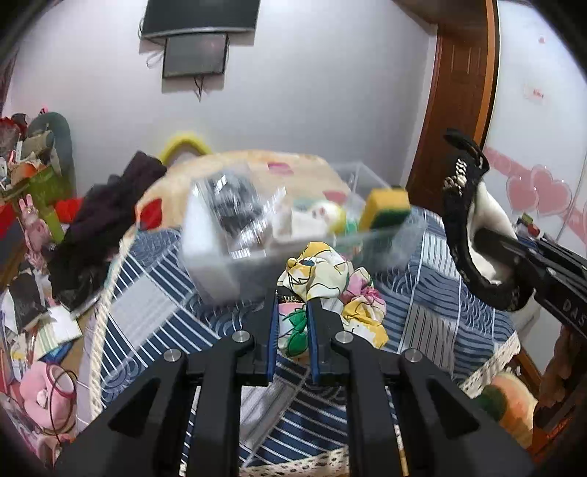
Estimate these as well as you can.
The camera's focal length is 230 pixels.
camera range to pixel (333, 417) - 5.5 inches.
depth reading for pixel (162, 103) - 42.2 inches.
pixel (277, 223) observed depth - 7.3 inches.
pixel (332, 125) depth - 64.2 inches.
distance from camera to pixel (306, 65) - 49.6 inches.
